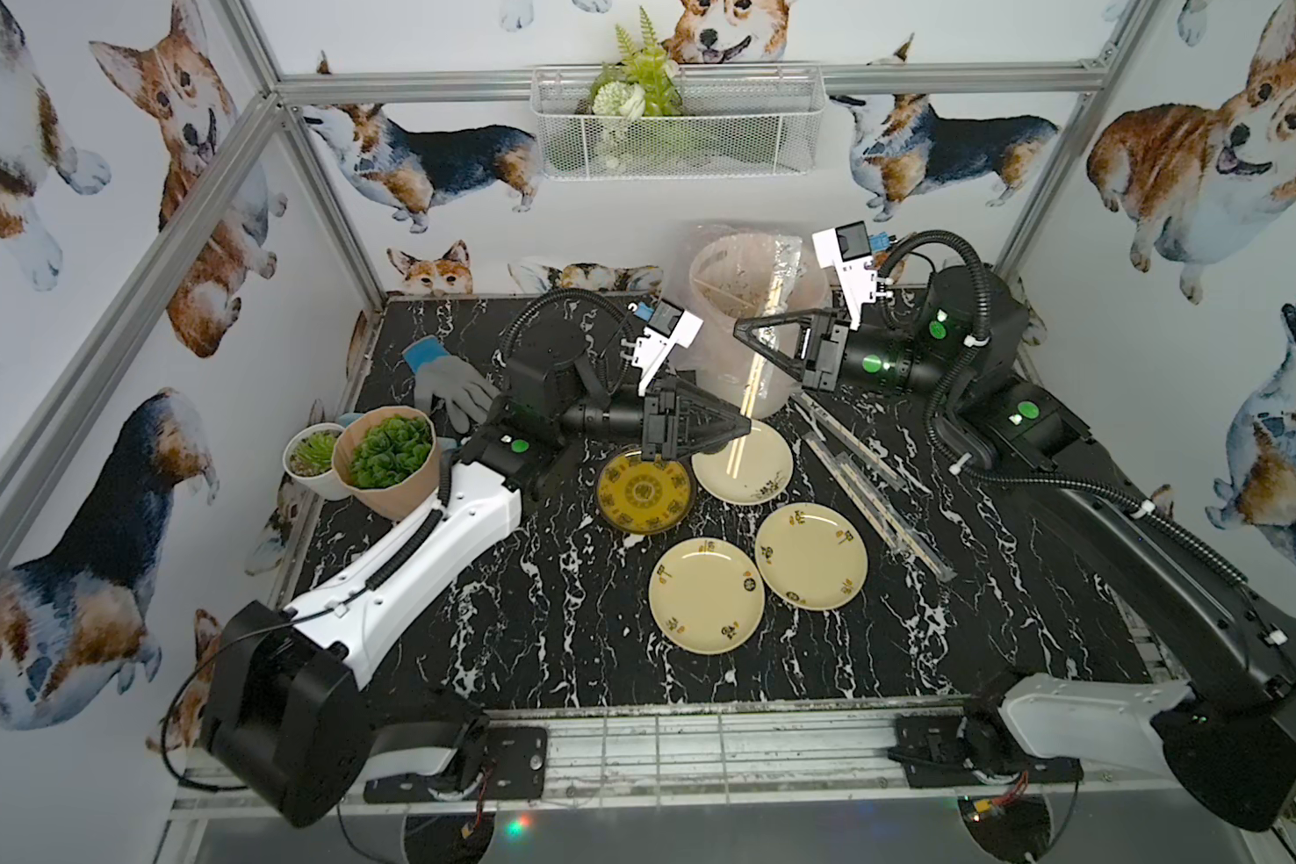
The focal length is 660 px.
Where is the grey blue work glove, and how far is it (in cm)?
(465, 395), 106.4 cm
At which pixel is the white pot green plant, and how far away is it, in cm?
(308, 450), 90.1 cm
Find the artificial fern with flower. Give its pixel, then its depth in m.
(638, 109), 0.831 m
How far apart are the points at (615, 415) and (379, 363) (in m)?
0.702
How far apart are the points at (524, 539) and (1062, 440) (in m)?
0.694
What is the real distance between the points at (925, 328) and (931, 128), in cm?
65.8
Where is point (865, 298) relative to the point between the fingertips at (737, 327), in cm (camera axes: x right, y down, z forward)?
10.9, -2.4, -3.7
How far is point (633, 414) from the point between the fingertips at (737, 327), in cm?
12.7
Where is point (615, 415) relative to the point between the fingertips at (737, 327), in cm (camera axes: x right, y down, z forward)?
-11.4, 8.3, -0.4
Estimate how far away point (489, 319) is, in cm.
121.1
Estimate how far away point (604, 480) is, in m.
0.985
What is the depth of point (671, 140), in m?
0.888
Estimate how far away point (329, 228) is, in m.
1.104
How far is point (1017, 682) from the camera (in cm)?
67.1
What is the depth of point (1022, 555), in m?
0.916
